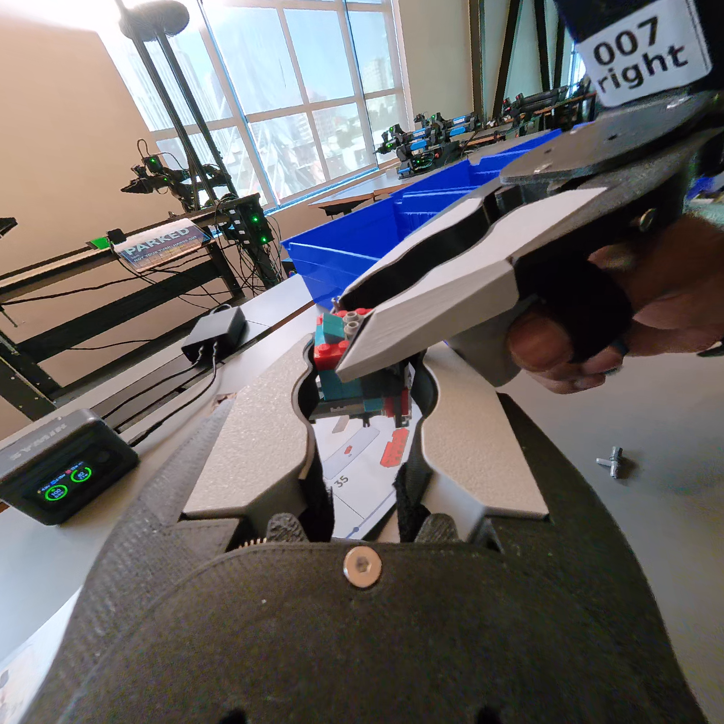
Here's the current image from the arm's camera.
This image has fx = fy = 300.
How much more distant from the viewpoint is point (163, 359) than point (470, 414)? approximately 38.5 cm
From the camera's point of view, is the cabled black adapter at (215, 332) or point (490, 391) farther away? the cabled black adapter at (215, 332)
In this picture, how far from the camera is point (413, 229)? approximately 49.3 cm
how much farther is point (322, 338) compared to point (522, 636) approximately 7.7 cm
